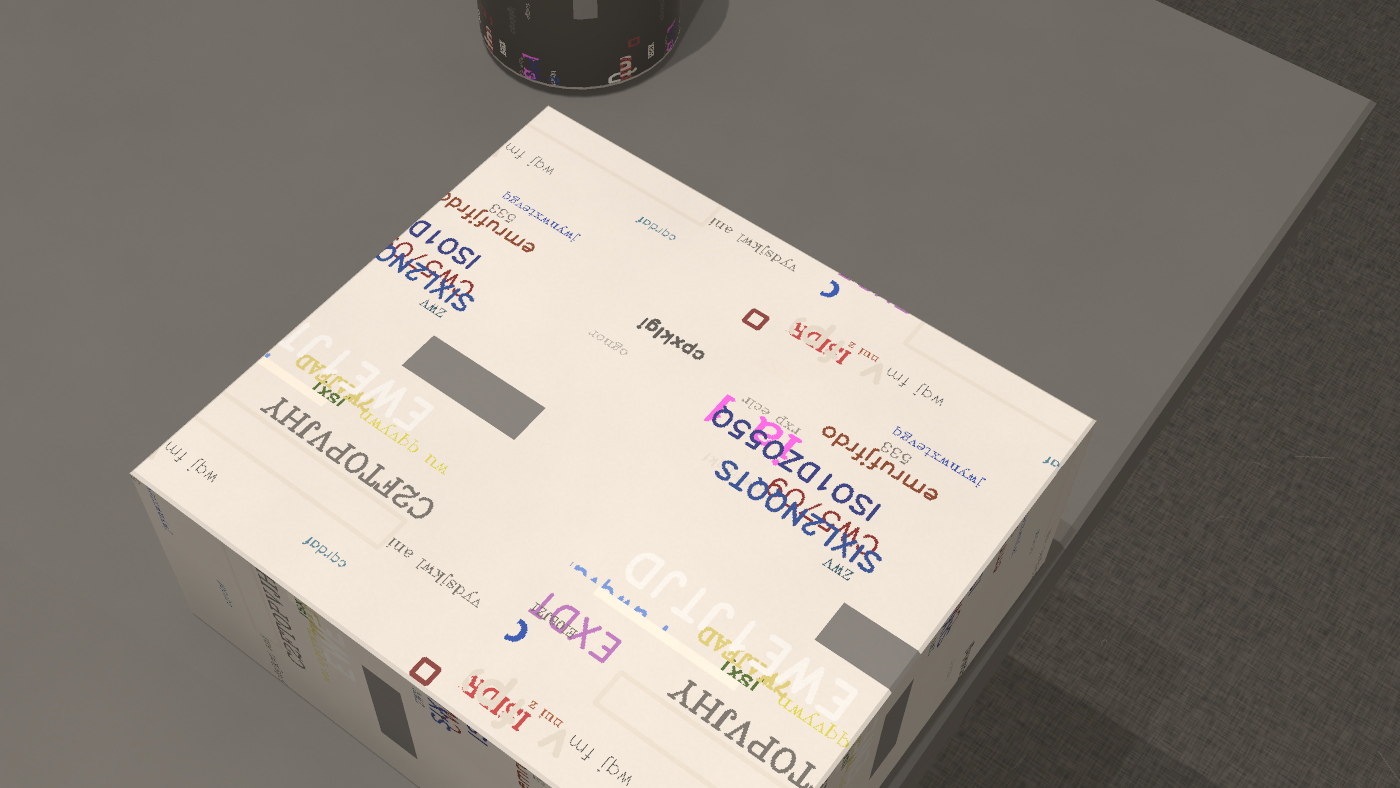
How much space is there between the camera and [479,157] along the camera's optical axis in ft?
1.75

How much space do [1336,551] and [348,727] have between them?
3.666 ft

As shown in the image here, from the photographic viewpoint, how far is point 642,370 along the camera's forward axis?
0.41m

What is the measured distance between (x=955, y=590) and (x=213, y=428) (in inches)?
6.71

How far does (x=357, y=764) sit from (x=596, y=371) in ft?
0.37

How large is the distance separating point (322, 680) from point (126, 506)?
0.09 m

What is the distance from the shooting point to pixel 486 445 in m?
0.39

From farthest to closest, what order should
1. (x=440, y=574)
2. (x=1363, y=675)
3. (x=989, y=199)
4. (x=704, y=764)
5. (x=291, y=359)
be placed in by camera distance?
1. (x=1363, y=675)
2. (x=989, y=199)
3. (x=291, y=359)
4. (x=440, y=574)
5. (x=704, y=764)

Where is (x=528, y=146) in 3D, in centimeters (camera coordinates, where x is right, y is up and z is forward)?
(-4.4, 6.4, 44.7)

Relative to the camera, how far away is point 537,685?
358 millimetres

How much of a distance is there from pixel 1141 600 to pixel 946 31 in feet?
2.80

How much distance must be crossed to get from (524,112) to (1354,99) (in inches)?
10.51

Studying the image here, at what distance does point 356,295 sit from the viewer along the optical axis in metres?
0.42

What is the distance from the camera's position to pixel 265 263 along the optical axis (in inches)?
19.99

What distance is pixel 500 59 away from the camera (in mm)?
551

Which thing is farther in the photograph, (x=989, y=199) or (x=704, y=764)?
(x=989, y=199)

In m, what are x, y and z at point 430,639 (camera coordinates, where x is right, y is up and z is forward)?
(-0.057, -0.052, 0.364)

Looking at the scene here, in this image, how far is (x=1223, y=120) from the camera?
0.55 m

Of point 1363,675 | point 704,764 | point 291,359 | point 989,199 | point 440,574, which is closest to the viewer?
point 704,764

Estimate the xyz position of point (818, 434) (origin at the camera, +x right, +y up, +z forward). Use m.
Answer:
(0.027, -0.009, 0.396)

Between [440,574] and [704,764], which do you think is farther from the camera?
[440,574]

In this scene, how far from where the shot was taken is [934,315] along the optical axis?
502 millimetres
